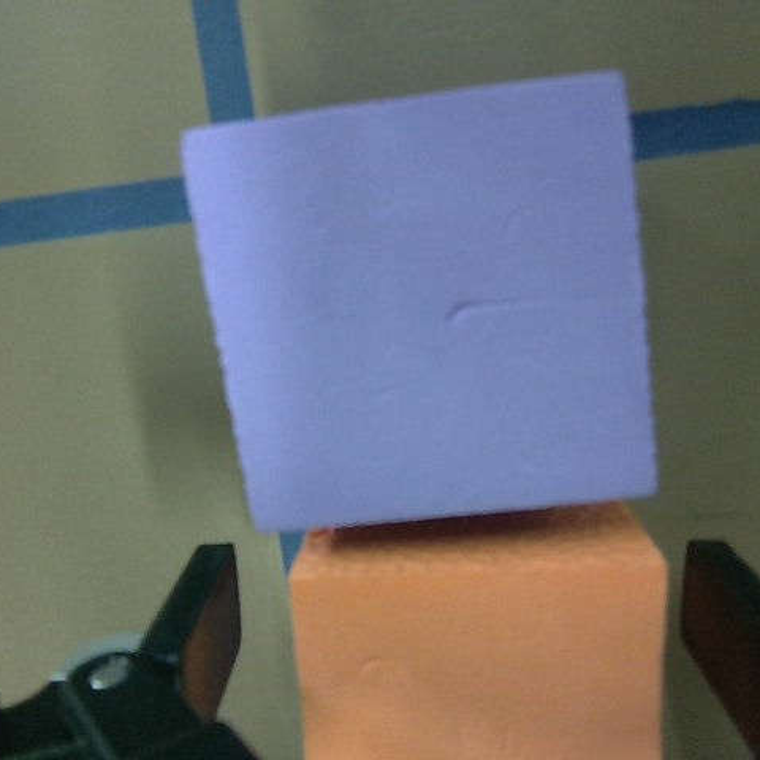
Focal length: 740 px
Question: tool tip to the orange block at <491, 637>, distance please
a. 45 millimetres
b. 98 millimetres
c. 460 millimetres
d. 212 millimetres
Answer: a

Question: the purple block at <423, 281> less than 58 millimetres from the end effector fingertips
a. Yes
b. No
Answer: b

